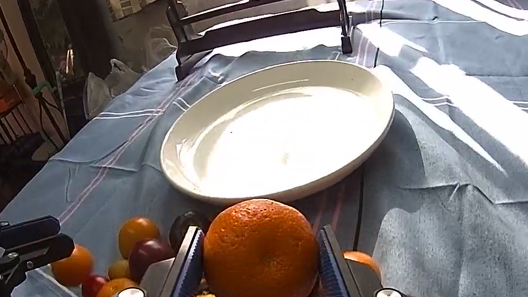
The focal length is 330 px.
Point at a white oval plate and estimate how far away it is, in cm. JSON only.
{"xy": [281, 132], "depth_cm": 36.3}
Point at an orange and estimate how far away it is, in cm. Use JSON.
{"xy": [260, 250], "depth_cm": 10.7}
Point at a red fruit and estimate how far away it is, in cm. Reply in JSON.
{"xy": [146, 252], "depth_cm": 23.3}
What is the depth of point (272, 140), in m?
0.358
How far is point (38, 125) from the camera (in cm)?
222.2
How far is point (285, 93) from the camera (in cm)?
42.3
